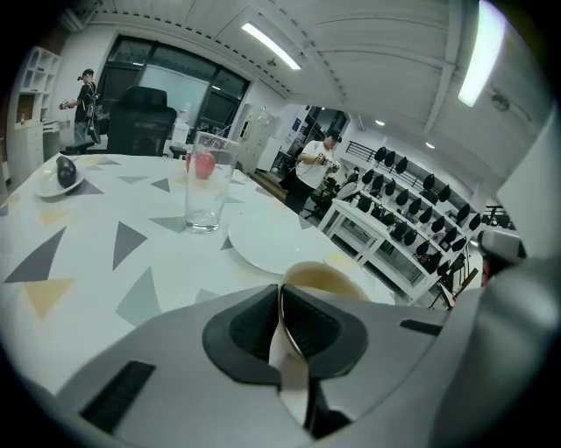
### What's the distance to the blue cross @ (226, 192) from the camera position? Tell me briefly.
There isn't a blue cross in this view.

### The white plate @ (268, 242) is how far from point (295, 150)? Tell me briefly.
The distance from point (295, 150) to the white plate @ (268, 242) is 5.73 m.

